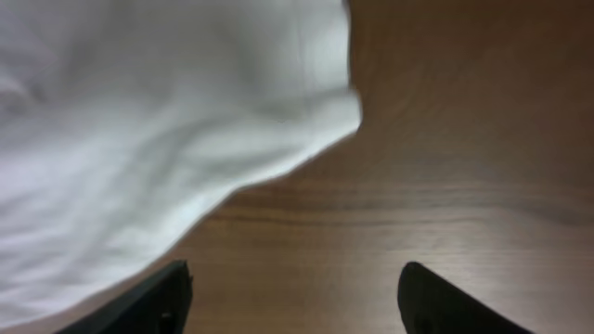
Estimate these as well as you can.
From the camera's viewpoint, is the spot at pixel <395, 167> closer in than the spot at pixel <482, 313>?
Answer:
no
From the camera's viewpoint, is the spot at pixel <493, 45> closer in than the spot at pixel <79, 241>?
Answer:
yes
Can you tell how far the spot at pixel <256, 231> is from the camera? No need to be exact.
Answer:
about 18 cm
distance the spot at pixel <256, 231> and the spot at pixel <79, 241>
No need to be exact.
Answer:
about 12 cm
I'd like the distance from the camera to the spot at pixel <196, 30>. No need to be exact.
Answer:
about 16 cm
